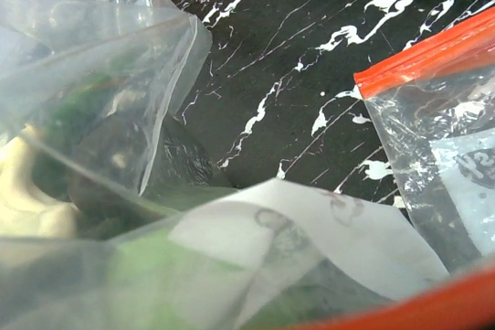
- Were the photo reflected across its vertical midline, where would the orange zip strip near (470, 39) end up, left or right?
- Left
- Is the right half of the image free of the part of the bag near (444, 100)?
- No
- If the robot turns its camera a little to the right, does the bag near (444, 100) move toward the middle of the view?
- Yes
